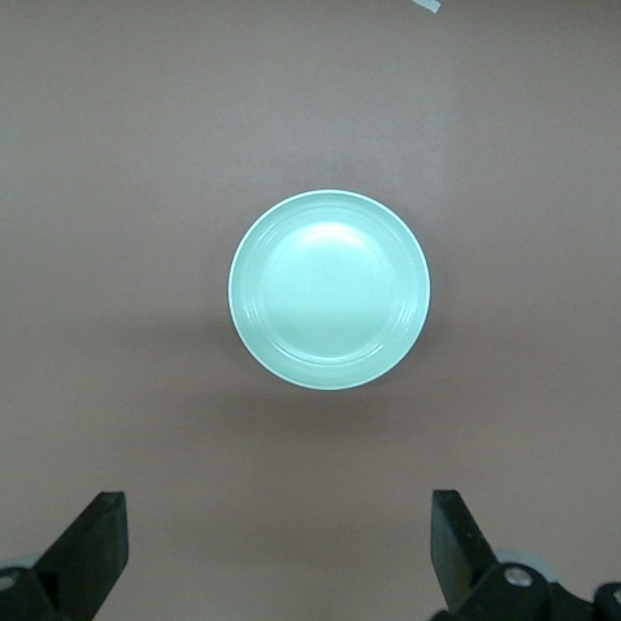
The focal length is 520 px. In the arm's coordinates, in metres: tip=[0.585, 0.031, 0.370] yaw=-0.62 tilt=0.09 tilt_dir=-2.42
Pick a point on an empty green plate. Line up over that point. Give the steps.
Empty green plate: pixel (329, 287)
Going straight down, the gripper lands at: (309, 304)
Offset right in the picture ≈ 0.020 m
Offset up in the picture ≈ 0.017 m
Picture right, in the arm's axes = (cos(yaw), sin(yaw)) = (cos(-0.62), sin(-0.62)) = (0.814, -0.581)
Picture up, in the arm's axes = (-sin(yaw), cos(yaw)) = (0.581, 0.814)
Move = offset right × picture right + offset up × picture up = 0.020 × (0.814, -0.581) + 0.017 × (0.581, 0.814) = (0.026, 0.002) m
Goal = tip + move = (0.585, 0.031) + (0.026, 0.002) = (0.611, 0.033) m
Distance to move = √(0.026² + 0.002²) = 0.026 m
Lined up already (within 0.02 m)? 0.026 ≥ 0.02, so no
